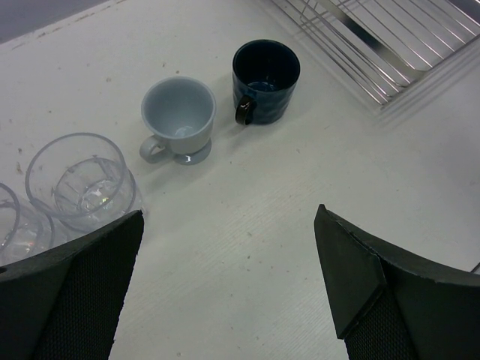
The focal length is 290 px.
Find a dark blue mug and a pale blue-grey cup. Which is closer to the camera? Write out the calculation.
Dark blue mug: at (265, 65), depth ~ 42.7 cm
Pale blue-grey cup: at (178, 106), depth ~ 37.6 cm
Comparison: 37.6 < 42.7
Closer: pale blue-grey cup
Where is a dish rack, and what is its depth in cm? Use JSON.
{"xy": [415, 46], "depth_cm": 51.9}
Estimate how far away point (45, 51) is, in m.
0.468
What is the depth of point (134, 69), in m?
0.465
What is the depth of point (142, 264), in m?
0.360
